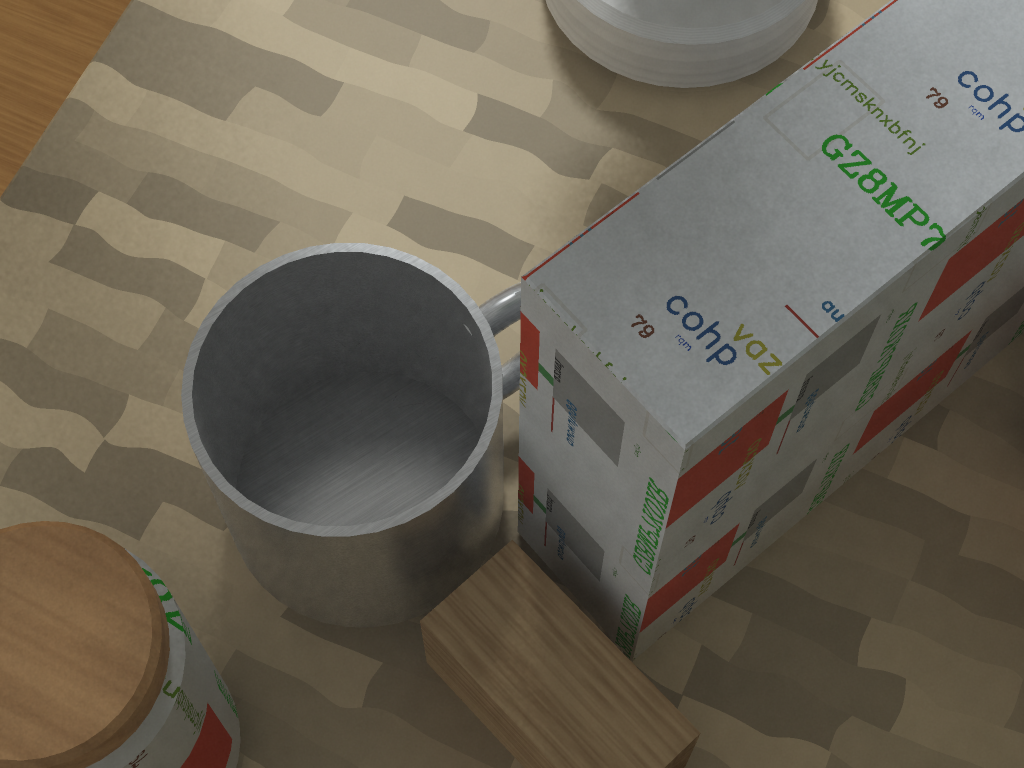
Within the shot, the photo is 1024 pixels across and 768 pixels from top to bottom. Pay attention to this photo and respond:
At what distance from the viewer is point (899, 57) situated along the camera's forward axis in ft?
1.395

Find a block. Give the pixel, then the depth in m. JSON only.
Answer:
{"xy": [549, 674], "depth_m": 0.501}

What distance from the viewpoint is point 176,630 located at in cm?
44.5

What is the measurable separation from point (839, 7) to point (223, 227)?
0.795 ft

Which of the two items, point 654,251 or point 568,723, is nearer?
point 654,251

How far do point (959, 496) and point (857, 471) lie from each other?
0.034 m

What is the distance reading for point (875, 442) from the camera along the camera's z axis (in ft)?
1.823

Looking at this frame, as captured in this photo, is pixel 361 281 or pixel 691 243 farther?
pixel 361 281

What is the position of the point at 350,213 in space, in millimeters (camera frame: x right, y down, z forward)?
(-57, -60, 615)

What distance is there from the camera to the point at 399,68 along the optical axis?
2.100 ft

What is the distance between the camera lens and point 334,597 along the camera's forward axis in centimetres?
52.6

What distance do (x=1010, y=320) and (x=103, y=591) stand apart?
0.299 m

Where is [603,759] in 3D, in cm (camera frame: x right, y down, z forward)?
(2.6, 10.6, 49.1)

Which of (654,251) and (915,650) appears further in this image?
(915,650)

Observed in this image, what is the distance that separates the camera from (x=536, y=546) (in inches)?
21.97

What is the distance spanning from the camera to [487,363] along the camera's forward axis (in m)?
0.506

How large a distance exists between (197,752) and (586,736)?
0.108m

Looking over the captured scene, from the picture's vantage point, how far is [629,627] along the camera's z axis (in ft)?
1.723
